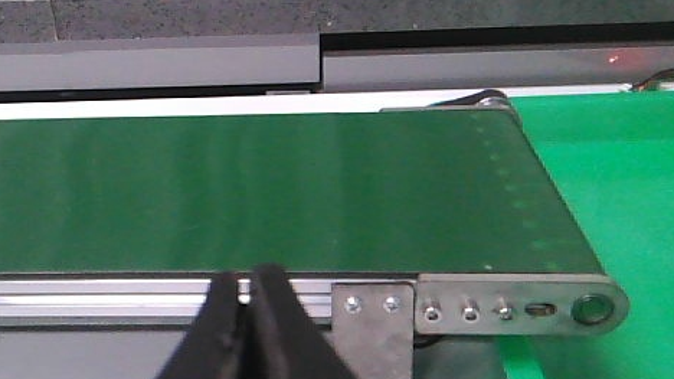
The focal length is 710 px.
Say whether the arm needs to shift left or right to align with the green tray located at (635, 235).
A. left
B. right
B. right
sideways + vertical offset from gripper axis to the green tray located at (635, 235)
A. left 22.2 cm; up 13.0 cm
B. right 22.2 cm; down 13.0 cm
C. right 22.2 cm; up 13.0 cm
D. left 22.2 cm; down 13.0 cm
B. right 22.2 cm; down 13.0 cm
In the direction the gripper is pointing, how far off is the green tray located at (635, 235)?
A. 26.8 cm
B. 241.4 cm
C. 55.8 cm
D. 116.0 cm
A. 26.8 cm
